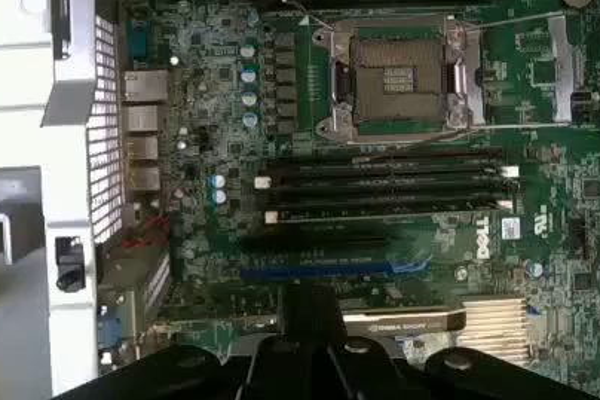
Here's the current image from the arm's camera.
### Compared with 20 centimeters, is the CPU socket narrower? Answer in JSON.
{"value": true}

### Which 3D move takes the motherboard at <380, 116> to the CPU socket at <404, 86>, stated as camera left/right, up/down and forward/back distances? (Unit: centimeters) A rough figure will do. Positive means left and down and forward. Answer in JSON.
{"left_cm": -1, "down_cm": -2, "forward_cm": 0}

